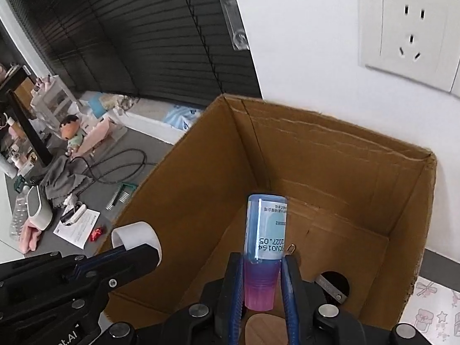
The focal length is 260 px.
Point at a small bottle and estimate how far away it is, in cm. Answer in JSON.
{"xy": [266, 211], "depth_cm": 12.0}
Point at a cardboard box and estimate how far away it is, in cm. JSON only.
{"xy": [358, 189], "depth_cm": 34.1}
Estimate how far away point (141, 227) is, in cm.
16.5
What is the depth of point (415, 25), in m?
0.135
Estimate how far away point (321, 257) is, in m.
0.393
